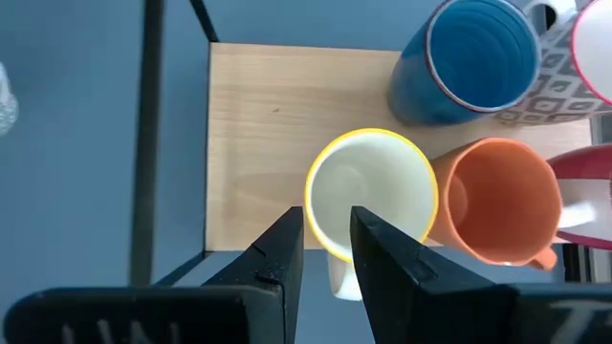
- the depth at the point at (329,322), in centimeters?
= 33.1
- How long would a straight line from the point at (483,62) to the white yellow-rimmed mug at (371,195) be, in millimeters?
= 145
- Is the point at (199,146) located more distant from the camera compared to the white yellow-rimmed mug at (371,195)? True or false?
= True.
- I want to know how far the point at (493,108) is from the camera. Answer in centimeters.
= 20.6
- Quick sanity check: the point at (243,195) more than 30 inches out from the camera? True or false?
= False.
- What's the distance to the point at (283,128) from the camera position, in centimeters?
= 29.9
